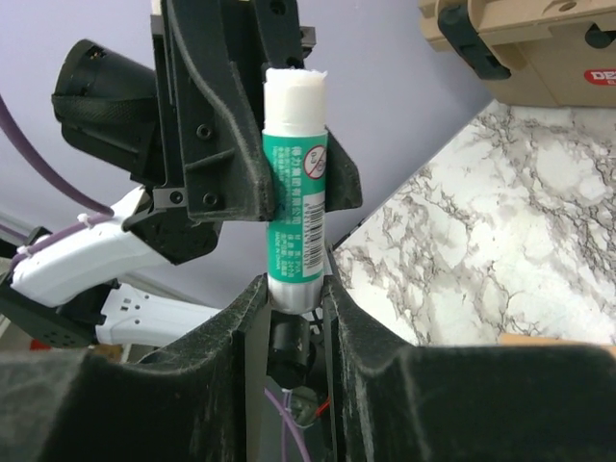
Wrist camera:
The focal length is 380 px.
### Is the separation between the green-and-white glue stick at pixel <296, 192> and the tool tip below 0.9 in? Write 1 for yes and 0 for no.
0

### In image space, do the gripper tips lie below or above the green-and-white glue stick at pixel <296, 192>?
below

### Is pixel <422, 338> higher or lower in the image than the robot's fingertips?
lower

